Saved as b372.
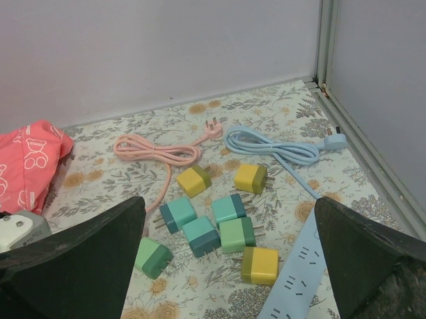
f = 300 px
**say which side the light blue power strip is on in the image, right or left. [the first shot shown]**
Right.

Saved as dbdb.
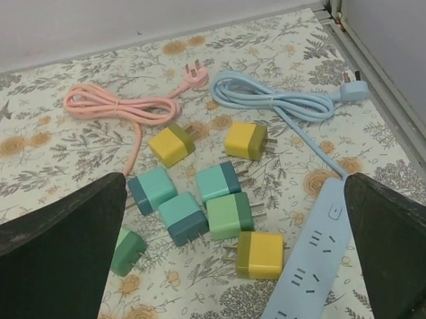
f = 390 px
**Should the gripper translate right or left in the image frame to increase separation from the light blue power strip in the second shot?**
Left.

